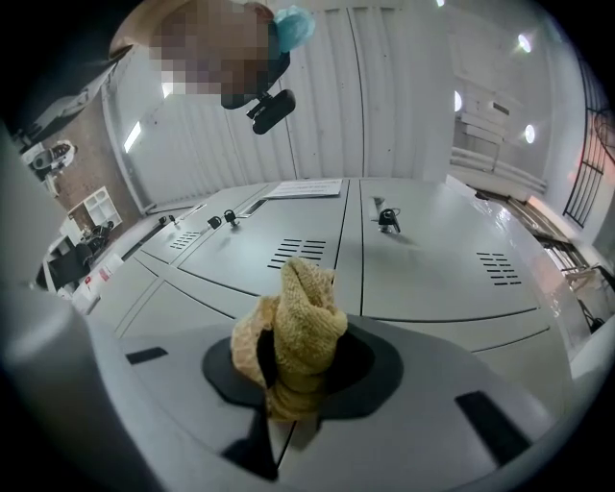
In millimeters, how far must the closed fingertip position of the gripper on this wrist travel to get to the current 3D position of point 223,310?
95

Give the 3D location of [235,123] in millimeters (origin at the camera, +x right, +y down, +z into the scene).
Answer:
(-819, -1379, 1299)

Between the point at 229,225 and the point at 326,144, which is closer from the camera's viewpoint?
the point at 229,225

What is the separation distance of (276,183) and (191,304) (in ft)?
1.588

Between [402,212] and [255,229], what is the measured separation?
0.924 ft

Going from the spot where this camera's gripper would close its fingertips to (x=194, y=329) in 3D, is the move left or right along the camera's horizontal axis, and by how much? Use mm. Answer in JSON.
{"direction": "left", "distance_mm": 116}

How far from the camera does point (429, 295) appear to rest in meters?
0.117

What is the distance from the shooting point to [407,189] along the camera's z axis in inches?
12.95

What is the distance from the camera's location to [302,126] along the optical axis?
1220 millimetres

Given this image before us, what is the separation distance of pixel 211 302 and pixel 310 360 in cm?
14.1

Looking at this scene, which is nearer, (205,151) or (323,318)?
(323,318)

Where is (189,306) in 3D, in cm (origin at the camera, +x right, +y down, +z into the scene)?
(-14.9, 8.1, 14.7)

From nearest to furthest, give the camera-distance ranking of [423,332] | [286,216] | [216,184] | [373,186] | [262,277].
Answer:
1. [423,332]
2. [262,277]
3. [286,216]
4. [373,186]
5. [216,184]

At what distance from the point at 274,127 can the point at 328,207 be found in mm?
1546

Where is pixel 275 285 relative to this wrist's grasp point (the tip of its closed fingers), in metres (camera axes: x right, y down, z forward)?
(-0.029, -0.004, 0.053)

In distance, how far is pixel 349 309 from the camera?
0.413 ft

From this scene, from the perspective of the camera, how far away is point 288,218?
281mm

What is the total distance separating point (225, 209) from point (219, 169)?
1962 millimetres

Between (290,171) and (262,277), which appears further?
(290,171)

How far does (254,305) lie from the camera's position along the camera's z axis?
0.469ft

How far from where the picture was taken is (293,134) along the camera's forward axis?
1286 millimetres

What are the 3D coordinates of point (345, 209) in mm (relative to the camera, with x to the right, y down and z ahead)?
(77, -68, 283)

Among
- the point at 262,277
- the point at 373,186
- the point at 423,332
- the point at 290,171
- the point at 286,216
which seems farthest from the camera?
the point at 290,171

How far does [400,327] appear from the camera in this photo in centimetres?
10.3

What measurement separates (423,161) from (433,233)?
1.325 m

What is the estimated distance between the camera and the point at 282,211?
312 mm

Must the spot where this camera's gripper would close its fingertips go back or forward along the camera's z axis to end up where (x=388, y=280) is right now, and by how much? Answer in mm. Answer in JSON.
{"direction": "forward", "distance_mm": 36}
